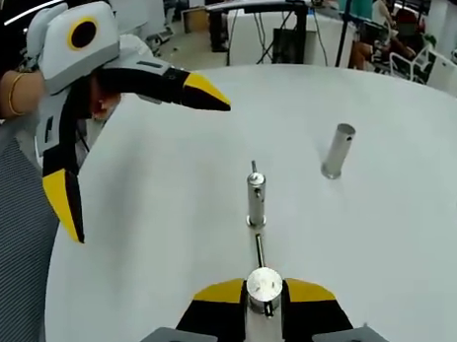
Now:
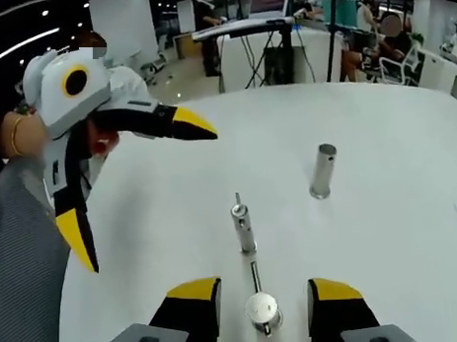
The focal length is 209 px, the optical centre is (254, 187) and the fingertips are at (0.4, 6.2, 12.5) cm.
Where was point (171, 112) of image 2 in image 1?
[182, 77]
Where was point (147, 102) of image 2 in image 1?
[158, 63]
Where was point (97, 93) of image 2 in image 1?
[105, 48]
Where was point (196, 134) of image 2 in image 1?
[207, 103]
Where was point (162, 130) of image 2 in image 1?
[170, 95]
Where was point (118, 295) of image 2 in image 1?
[108, 267]
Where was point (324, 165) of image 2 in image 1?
[341, 145]
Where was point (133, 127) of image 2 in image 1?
[140, 89]
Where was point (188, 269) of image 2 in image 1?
[188, 241]
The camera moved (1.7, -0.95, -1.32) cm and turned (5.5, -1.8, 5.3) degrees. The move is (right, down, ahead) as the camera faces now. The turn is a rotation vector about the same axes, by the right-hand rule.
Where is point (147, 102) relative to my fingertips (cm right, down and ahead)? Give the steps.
In image 1: (158, 63)
Lens distortion: too large to triangulate
Depth ≈ 17.9 cm
Right of the camera ≈ -10.8 cm
Down from the camera ≈ -8.6 cm
From the fingertips = (right, down, depth) − fingertips = (-10.8, -8.6, 17.9) − (0.4, 6.2, 12.5) = (-11.2, -14.8, 5.4) cm
Between the fingers? no
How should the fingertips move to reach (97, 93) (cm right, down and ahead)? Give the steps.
In image 1: (105, 48)
Lens distortion: too large to triangulate
Depth ≈ 13.9 cm
Right of the camera ≈ -14.7 cm
Down from the camera ≈ -8.8 cm
From the fingertips = (right, down, depth) − fingertips = (-14.7, -8.8, 13.9) − (0.4, 6.2, 12.5) = (-15.1, -15.0, 1.4) cm
Between the fingers? no
